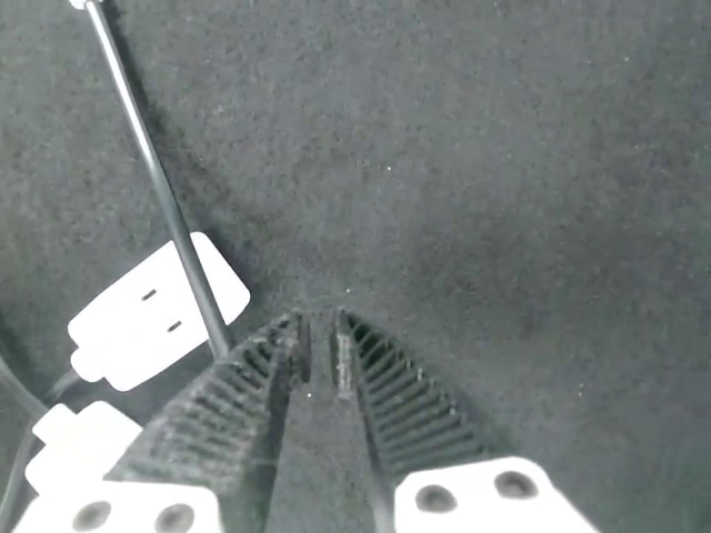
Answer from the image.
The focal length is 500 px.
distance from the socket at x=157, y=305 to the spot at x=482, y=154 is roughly 11.2 centimetres
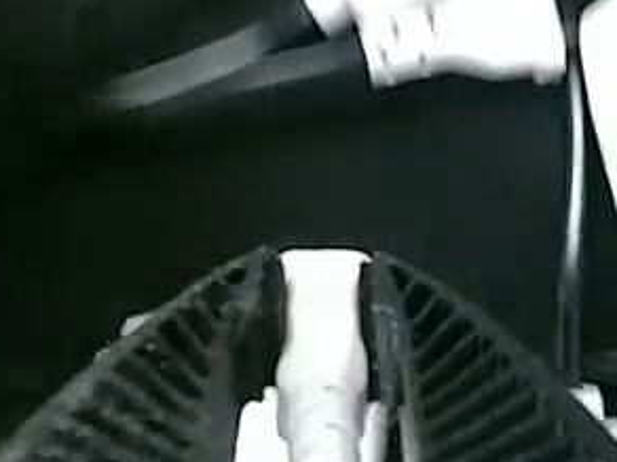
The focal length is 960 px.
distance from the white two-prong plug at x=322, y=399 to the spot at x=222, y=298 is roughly 1.8 centimetres
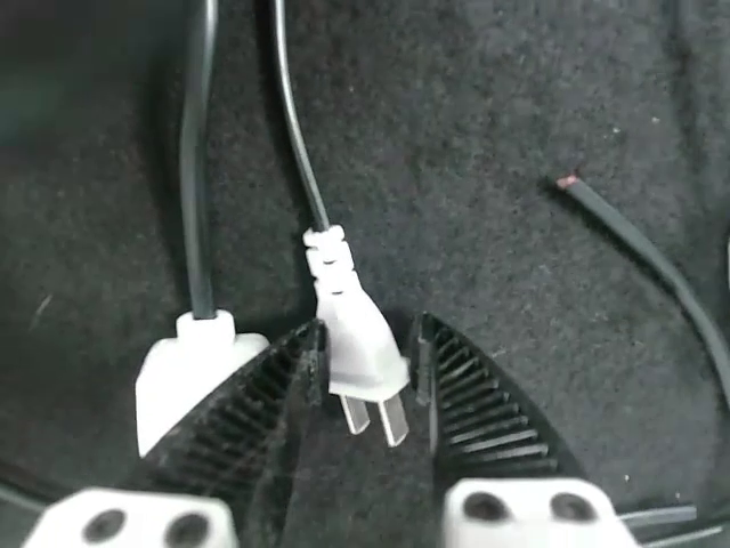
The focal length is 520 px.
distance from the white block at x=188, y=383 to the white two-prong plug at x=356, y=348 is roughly 3.7 centimetres
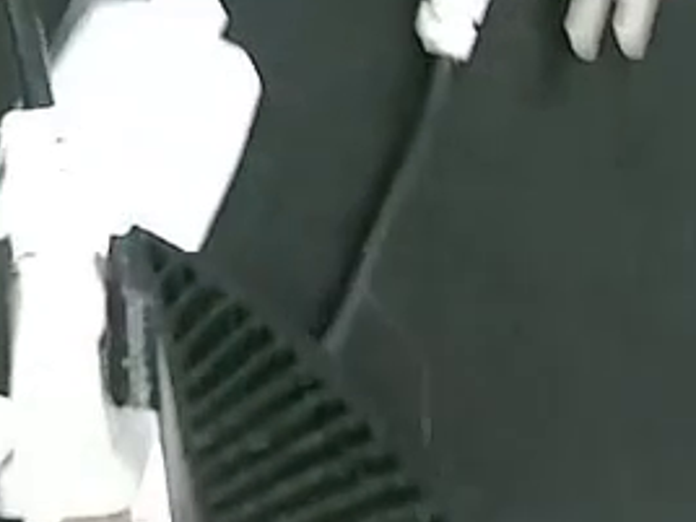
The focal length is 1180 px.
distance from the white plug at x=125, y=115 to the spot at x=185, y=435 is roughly 9.1 centimetres
